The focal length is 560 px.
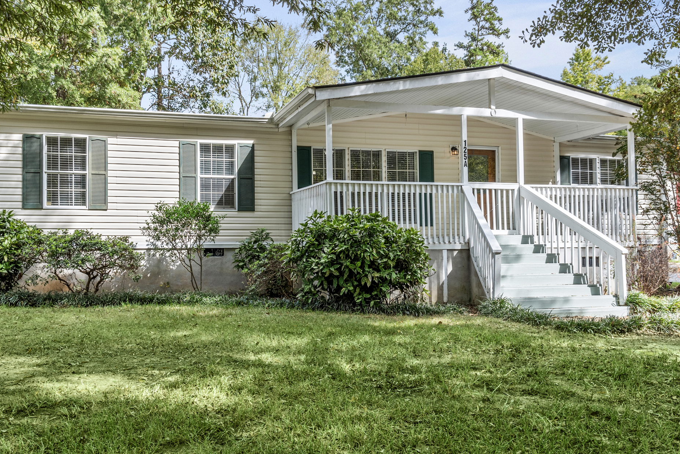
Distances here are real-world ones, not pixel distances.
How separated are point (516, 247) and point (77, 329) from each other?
22.3ft

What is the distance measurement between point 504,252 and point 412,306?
6.63 feet

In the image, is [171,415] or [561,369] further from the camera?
[561,369]

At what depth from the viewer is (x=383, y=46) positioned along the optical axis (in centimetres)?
2492

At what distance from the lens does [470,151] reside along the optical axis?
1340 cm

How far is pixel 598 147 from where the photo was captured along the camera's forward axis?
14.3m

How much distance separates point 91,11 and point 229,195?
931cm

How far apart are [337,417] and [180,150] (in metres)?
8.92

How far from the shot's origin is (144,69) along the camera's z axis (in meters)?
21.3

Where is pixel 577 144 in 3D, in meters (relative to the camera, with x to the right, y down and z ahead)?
(6.02, -2.10, 14.09)

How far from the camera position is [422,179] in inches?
508

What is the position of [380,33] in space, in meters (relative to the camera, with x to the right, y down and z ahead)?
(1.87, -8.98, 25.45)

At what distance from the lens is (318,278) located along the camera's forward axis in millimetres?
8446

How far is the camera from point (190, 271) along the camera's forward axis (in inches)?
418

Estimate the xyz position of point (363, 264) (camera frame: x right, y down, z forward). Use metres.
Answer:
(0.34, 0.54, 8.22)

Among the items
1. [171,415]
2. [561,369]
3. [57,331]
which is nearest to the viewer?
[171,415]

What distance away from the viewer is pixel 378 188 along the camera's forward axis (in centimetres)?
997

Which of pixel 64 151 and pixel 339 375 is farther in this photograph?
pixel 64 151

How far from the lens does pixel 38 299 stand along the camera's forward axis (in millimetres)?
8998

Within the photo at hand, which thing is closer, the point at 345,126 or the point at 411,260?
the point at 411,260

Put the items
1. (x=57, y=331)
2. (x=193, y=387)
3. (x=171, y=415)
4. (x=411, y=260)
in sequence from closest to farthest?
(x=171, y=415), (x=193, y=387), (x=57, y=331), (x=411, y=260)

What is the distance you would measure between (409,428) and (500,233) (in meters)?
7.28

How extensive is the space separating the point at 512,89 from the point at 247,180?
561cm
